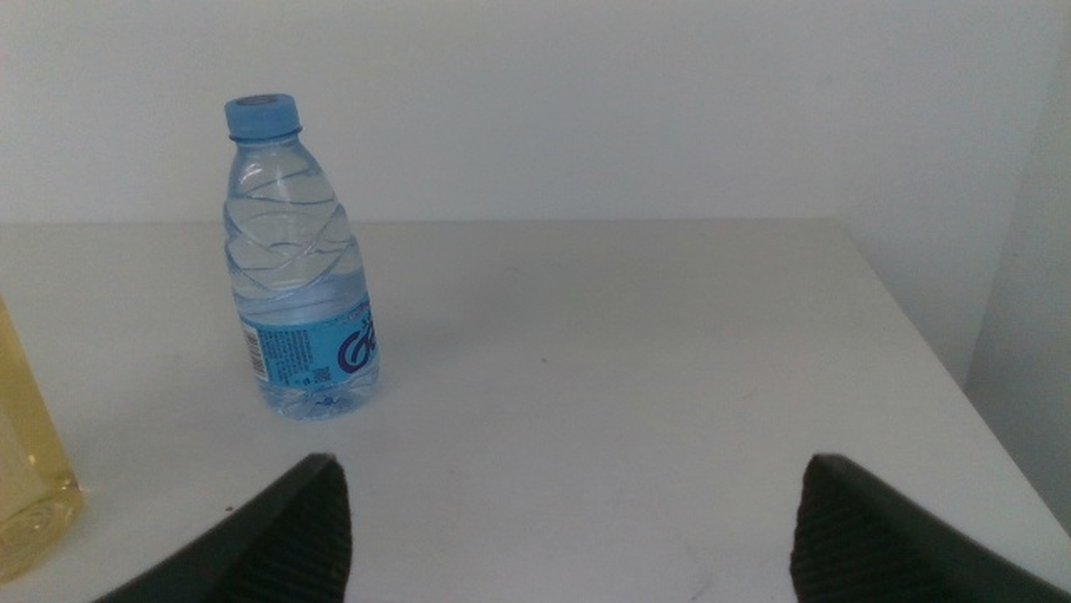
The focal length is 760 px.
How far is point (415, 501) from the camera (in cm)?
34.8
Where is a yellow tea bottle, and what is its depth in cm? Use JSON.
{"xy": [39, 486], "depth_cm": 32.6}
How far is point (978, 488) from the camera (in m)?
0.342
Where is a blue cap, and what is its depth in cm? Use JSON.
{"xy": [261, 116], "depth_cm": 33.9}
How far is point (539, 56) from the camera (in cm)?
58.8
